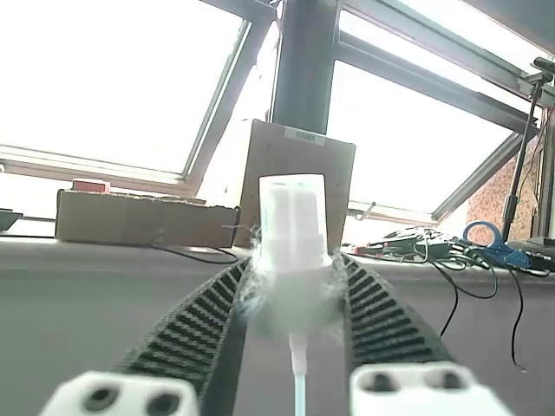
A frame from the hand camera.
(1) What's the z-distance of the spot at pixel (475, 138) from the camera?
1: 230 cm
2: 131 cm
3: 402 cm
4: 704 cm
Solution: 1
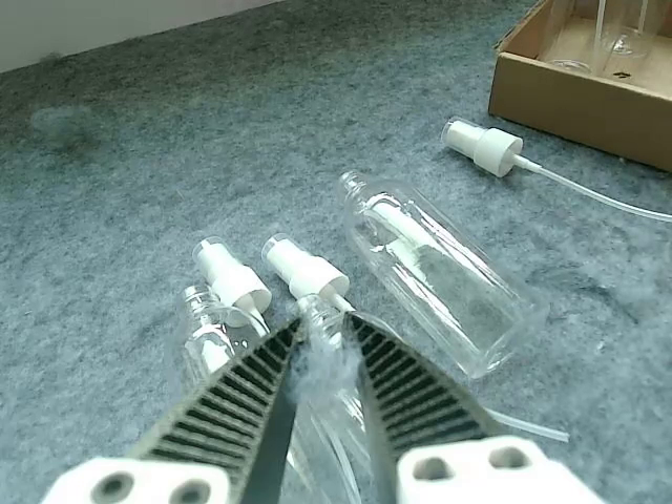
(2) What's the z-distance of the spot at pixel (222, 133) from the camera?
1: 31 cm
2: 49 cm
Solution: 1
